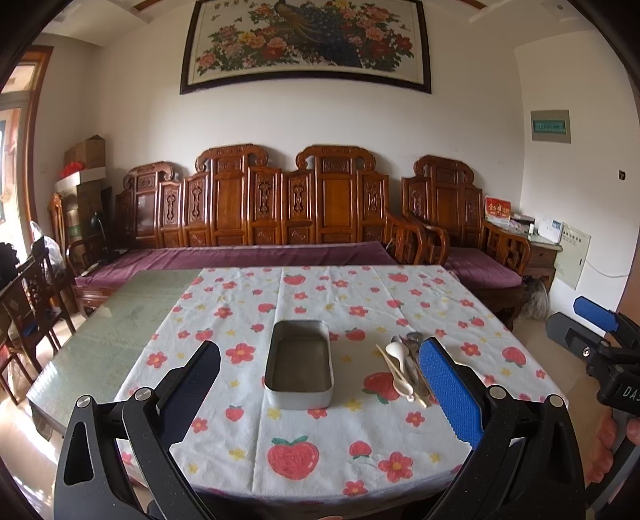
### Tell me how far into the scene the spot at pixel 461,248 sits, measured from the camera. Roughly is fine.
about 154 cm

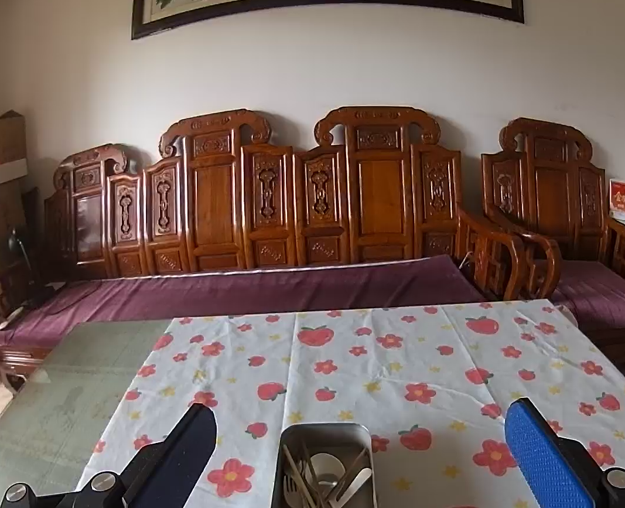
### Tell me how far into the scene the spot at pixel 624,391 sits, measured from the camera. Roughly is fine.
about 46 cm

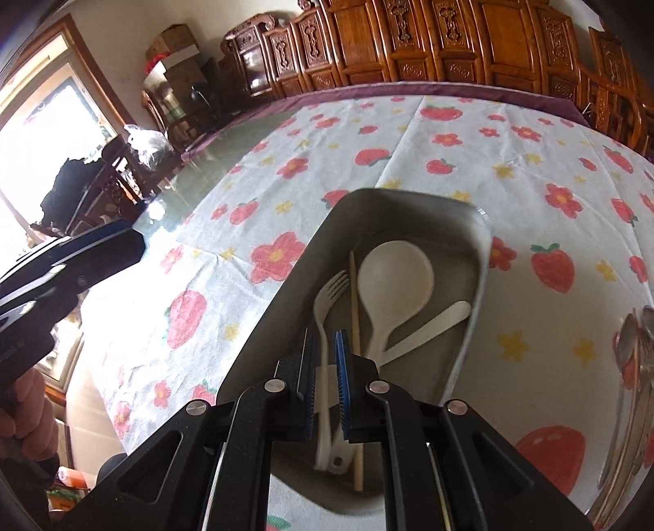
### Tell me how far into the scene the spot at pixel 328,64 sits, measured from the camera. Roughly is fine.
about 95 cm

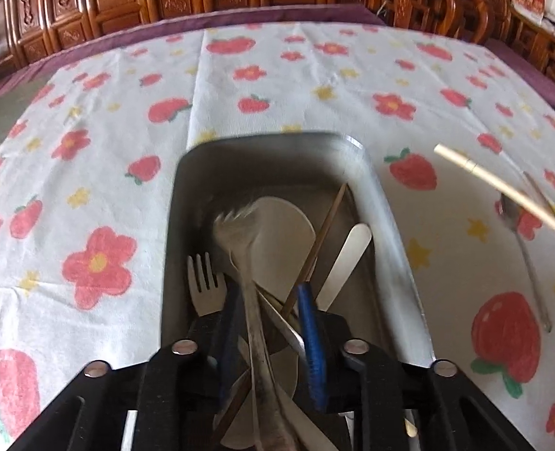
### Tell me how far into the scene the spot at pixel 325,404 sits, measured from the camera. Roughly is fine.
about 7 cm

